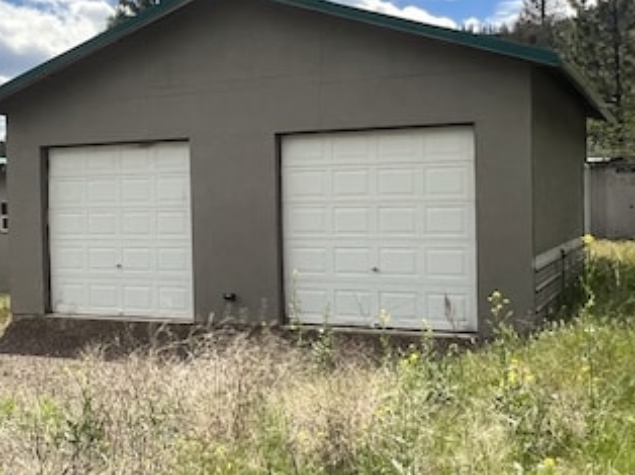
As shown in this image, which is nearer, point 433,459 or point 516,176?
point 433,459

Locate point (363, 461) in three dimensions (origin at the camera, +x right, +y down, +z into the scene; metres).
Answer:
(0.22, 1.14, 4.46)

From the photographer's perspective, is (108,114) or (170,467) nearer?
(170,467)

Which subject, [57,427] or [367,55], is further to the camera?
[367,55]

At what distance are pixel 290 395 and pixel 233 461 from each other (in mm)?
1125

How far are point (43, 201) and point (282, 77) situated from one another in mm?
3851

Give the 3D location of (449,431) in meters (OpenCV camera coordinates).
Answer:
(0.73, 1.10, 5.00)

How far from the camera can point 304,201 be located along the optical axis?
1058 centimetres

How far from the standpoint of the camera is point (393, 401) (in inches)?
201

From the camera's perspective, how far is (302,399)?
18.0 ft

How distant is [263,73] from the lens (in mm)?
10574

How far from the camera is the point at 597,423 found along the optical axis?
16.4ft

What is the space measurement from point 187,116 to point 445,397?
20.7ft

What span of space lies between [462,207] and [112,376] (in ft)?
17.5

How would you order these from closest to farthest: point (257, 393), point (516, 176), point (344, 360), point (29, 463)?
point (29, 463) → point (257, 393) → point (344, 360) → point (516, 176)

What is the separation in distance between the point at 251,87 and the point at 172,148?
1.36 metres

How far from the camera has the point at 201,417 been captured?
5301mm

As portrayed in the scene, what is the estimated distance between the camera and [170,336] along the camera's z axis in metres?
10.6

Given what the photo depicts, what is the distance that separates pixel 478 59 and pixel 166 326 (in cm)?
499

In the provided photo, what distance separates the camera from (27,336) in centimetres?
1122

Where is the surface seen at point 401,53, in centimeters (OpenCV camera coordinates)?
(96, -216, 1009)

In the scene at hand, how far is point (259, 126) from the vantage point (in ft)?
34.7

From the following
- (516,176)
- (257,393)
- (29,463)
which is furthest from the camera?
(516,176)
